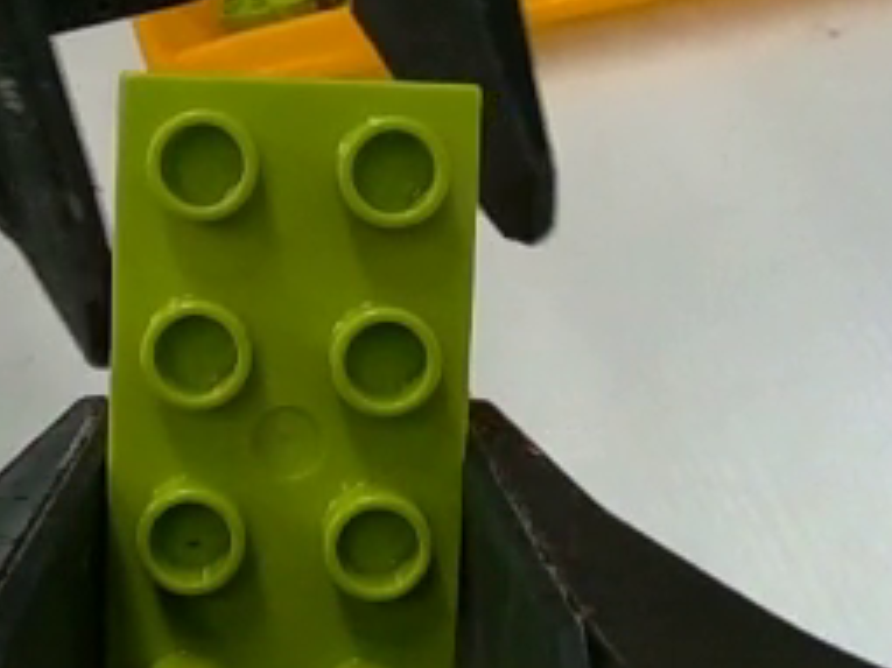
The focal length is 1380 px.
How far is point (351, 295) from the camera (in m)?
0.12
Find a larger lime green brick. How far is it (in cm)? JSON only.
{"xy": [288, 211], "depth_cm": 11.7}
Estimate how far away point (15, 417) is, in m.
0.64
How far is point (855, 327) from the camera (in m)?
0.46
